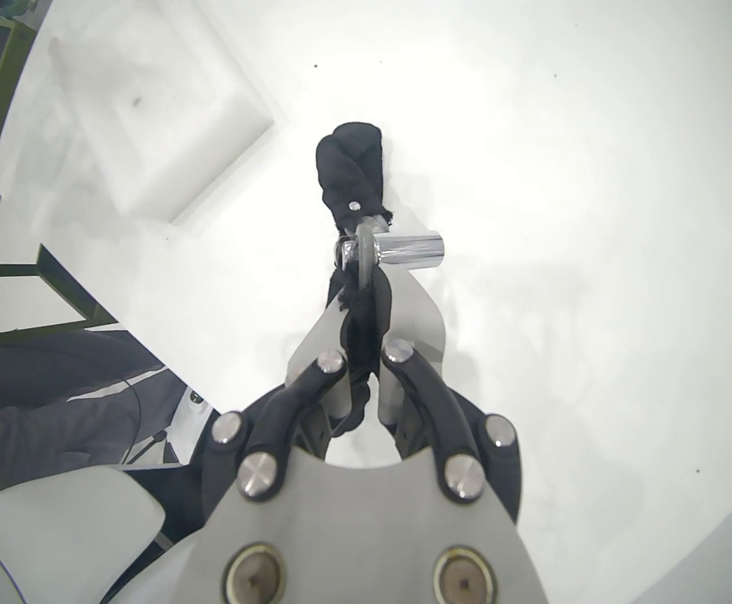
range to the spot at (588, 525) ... 21 centimetres
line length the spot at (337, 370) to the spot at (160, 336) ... 31 centimetres
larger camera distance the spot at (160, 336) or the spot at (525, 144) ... The spot at (160, 336)
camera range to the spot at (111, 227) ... 30 centimetres
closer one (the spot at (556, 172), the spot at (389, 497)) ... The spot at (389, 497)
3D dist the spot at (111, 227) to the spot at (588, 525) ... 56 centimetres
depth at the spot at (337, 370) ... 8 centimetres
